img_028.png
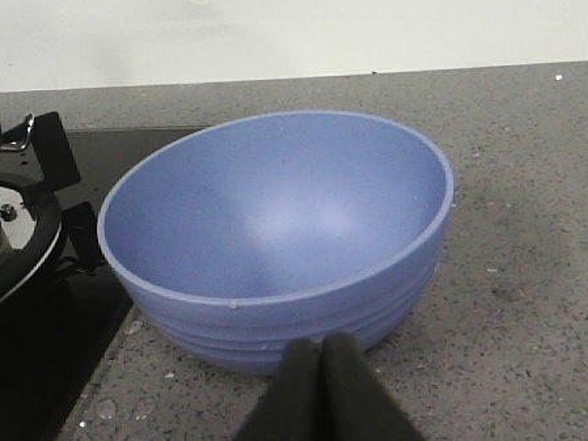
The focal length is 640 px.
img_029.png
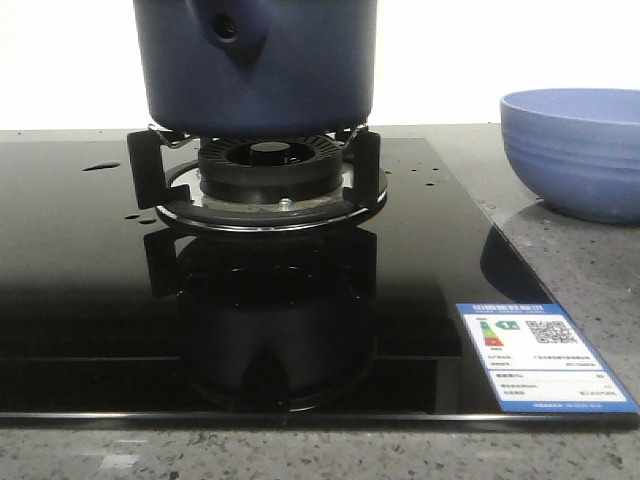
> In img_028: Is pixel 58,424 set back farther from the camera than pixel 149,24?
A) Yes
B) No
B)
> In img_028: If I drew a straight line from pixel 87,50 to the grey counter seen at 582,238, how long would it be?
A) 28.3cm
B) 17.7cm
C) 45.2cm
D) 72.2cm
C)
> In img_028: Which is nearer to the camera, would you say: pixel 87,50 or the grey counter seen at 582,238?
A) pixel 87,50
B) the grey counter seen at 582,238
B)
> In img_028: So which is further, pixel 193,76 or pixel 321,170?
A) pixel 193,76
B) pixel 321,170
A)
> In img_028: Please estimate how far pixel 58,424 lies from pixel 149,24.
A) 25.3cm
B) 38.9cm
B)
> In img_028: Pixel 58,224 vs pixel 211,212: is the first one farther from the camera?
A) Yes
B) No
A)
